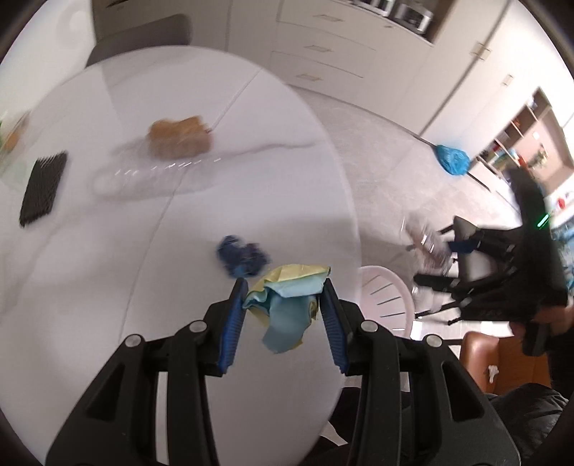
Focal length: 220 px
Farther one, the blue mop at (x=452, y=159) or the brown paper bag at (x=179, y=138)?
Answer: The blue mop
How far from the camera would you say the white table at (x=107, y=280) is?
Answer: 189 mm
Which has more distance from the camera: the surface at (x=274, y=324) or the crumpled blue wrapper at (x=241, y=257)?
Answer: The crumpled blue wrapper at (x=241, y=257)
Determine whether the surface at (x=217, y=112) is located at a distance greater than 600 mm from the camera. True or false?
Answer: False
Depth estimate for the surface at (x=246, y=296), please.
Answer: 103 mm
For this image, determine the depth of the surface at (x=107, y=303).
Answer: 180 mm
